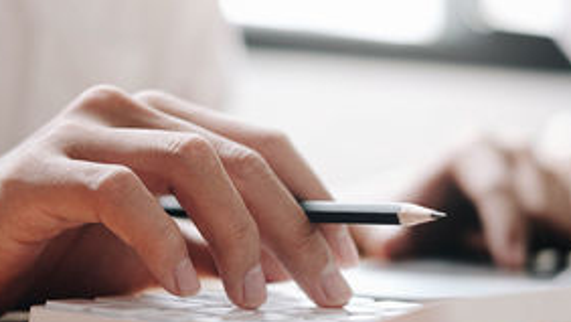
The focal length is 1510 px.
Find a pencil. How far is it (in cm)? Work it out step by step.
Pixel: (345, 211)
Opposite edges: (162, 205), (444, 215)
Size in the image = sqrt((444 - 162)^2 + (215 - 205)^2) = 282 px
Actual size: about 10.0 cm
Distance = focal length * actual size / size in the image = 1510 * 10.0 / 282 = 53.5 cm
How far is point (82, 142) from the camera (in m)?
0.57
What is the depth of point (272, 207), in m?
0.57
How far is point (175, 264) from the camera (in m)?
0.54
